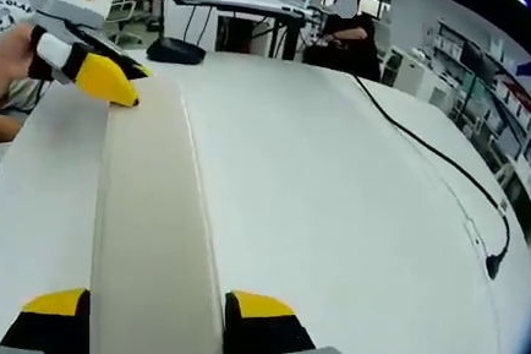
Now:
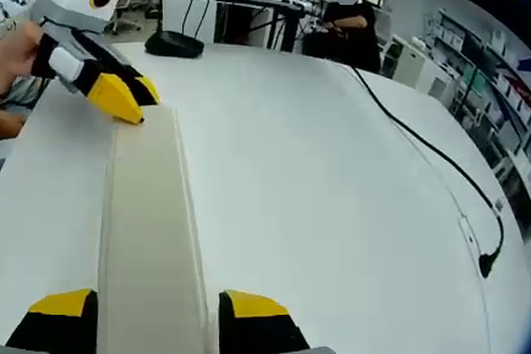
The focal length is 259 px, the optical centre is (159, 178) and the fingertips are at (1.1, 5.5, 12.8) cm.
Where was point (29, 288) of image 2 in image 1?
[20, 291]
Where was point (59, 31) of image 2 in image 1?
[50, 22]
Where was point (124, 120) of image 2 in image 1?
[118, 104]
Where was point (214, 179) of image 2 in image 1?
[219, 179]
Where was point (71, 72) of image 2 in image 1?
[59, 57]
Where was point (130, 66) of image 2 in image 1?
[127, 57]
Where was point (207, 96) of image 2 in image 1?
[209, 99]
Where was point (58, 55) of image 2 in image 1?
[45, 41]
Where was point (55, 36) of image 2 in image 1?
[46, 25]
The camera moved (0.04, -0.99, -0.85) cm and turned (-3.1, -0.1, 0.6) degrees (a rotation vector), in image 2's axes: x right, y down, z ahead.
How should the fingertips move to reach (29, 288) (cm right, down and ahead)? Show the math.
Same point in image 1: (20, 291)
Lens distortion: too large to triangulate
Depth by eye ≈ 14.8 cm
Right of the camera ≈ -8.8 cm
Down from the camera ≈ 7.4 cm
From the fingertips = (right, down, depth) − fingertips = (-8.8, 7.4, 14.8) − (1.1, 5.5, 12.8) = (-9.9, 1.9, 2.0) cm
Would closing now pinch that exact spot? no
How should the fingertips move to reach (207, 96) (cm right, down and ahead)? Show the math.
Same point in image 1: (209, 99)
Lens distortion: too large to triangulate
Depth by eye ≈ 30.9 cm
Right of the camera ≈ 6.1 cm
Down from the camera ≈ -10.4 cm
From the fingertips = (right, down, depth) − fingertips = (6.1, -10.4, 30.9) − (1.1, 5.5, 12.8) = (5.0, -15.9, 18.1) cm
Would closing now pinch that exact spot? no
